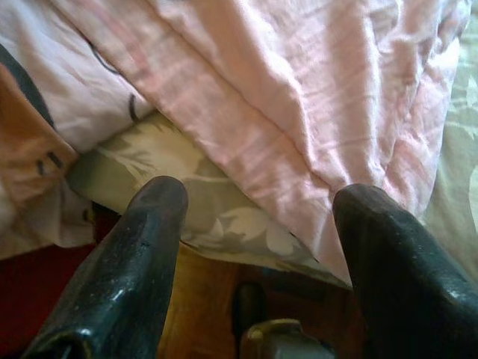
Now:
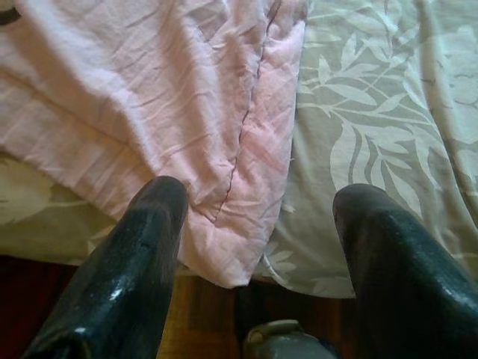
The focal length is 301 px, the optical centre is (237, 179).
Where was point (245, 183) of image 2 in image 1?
[395, 191]
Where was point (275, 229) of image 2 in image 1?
hidden
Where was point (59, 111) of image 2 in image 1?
[228, 88]
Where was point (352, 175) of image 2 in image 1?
out of view
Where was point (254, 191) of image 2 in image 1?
[405, 199]
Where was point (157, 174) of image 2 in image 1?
[313, 167]
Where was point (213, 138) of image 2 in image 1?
[373, 142]
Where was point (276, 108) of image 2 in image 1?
[432, 122]
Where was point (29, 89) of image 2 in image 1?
[204, 62]
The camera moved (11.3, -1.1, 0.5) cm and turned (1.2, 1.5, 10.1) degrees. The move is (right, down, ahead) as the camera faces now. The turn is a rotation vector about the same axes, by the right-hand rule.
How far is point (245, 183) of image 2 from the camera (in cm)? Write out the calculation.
Same point in image 1: (395, 191)
Lens distortion: small
With the camera's turn undone = (395, 191) rotated by (-1.2, -1.5, -10.1) degrees = (385, 170)
Parallax in x = 385 - 245 = 140 px
Pixels from centre = 385 - 237 = 148 px
Depth = (focal length * move right - pixels from centre * move ahead) / parallax = (301 * 11.3 - 148 * 0.5) / 140 = (3401.3 - 74) / 140 = 3327.3 / 140 = 23.8 cm
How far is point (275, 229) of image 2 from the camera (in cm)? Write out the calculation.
Same point in image 1: hidden, so can't triangulate
Depth ~ 25.9 cm
